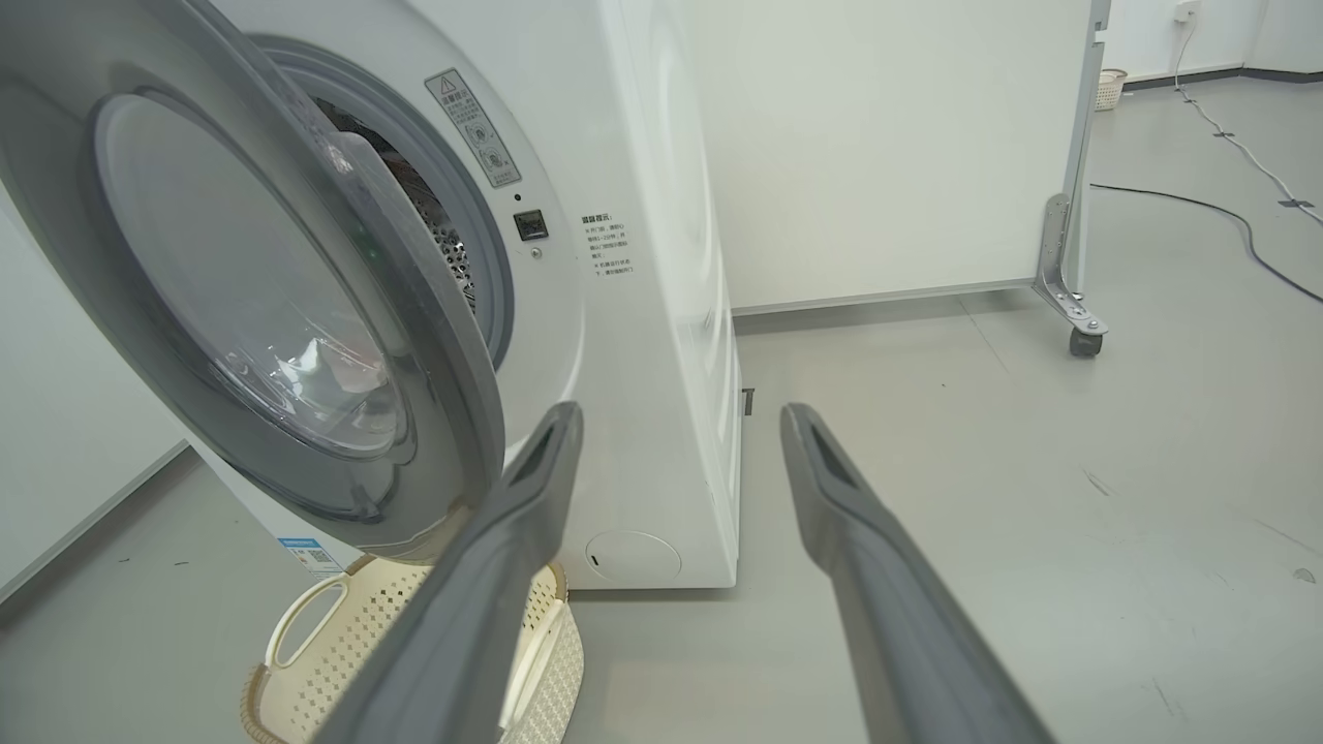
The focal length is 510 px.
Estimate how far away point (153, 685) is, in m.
0.66
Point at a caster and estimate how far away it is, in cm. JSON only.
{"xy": [1086, 344], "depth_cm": 79.2}
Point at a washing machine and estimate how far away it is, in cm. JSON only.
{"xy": [360, 194], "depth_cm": 22.0}
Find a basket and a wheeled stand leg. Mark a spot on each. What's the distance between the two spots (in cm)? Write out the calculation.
Basket: pixel (296, 685), depth ≈ 48.7 cm
Wheeled stand leg: pixel (1049, 282), depth ≈ 89.0 cm
Gap across the image ≈ 117.5 cm
Depth gap = 89.0 − 48.7 = 40.3 cm
Total distance = √(gap across the image² + depth gap²) = √(117.5² + 40.3²) = 124.2 cm
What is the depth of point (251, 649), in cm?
68.2
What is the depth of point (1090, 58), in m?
0.71
